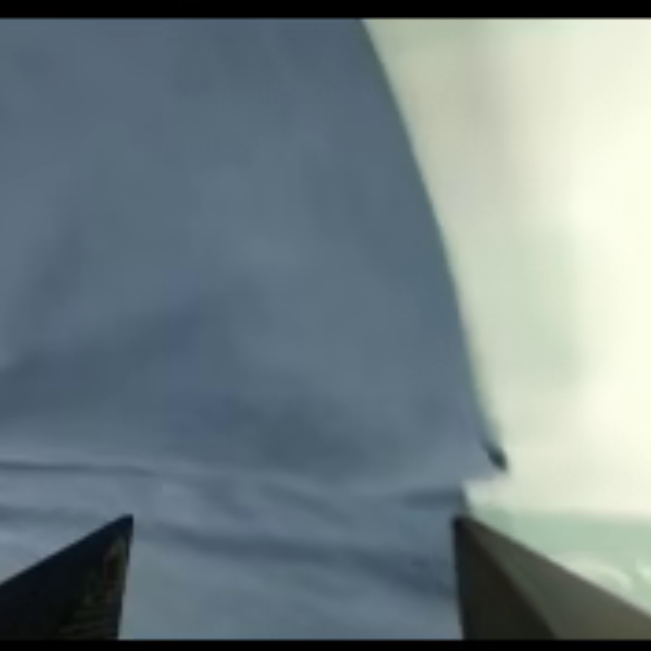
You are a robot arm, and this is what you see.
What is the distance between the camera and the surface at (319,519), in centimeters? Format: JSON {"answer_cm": 26.8}
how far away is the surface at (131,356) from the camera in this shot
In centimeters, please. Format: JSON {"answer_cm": 26.1}
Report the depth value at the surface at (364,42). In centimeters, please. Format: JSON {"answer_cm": 18.1}
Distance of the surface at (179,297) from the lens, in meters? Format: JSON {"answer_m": 0.239}
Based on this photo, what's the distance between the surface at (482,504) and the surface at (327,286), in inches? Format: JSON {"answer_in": 3.0}
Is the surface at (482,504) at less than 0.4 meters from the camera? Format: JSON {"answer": true}
